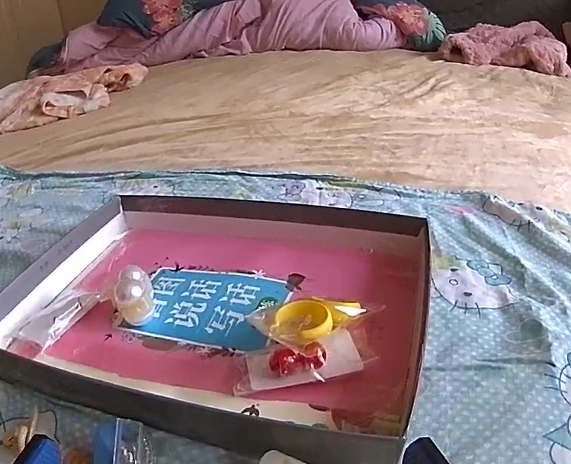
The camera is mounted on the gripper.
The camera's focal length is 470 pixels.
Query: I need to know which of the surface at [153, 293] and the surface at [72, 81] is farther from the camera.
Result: surface at [72, 81]
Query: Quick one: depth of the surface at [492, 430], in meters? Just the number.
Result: 0.233
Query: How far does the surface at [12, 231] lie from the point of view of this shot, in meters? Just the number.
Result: 0.483
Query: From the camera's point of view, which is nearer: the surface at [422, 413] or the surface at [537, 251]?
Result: surface at [422, 413]
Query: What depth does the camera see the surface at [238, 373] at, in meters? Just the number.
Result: 0.282
